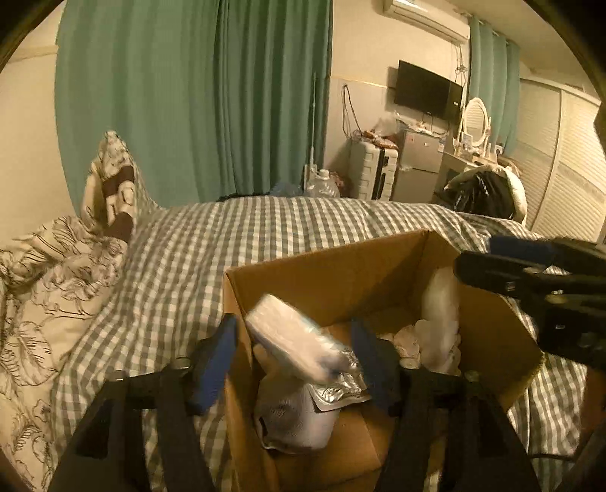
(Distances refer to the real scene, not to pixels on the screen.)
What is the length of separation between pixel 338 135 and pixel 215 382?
82.18 inches

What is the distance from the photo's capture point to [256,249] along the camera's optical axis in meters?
0.344

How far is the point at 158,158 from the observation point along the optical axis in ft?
2.818

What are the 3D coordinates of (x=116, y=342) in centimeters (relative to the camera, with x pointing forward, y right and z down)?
(19.2, -19.8, 9.3)

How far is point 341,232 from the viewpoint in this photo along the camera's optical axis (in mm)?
383

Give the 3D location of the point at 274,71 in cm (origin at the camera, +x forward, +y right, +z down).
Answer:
(147.8, -16.7, -156.6)

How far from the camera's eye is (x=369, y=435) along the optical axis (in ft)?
0.517

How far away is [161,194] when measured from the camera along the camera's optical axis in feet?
3.089

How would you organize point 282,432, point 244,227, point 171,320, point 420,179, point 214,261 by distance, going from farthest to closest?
point 420,179
point 244,227
point 214,261
point 171,320
point 282,432

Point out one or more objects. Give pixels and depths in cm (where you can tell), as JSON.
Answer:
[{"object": "open cardboard box", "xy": [341, 272], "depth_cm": 21.8}, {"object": "bed", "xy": [266, 235], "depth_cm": 37.1}, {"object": "crumpled silver foil pouch", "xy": [336, 389]}, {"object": "white plastic-wrapped pack", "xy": [295, 341], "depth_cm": 10.2}, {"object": "pale blue-grey bag", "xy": [295, 420], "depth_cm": 12.9}]

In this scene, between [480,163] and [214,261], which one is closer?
[214,261]

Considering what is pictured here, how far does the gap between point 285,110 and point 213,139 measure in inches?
25.25

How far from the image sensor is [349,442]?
0.504ft

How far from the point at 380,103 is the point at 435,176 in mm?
787

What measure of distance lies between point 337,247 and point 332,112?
1.934m

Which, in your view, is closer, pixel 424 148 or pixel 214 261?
pixel 214 261

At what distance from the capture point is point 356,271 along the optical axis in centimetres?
22.3

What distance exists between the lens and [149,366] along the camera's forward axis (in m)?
0.197
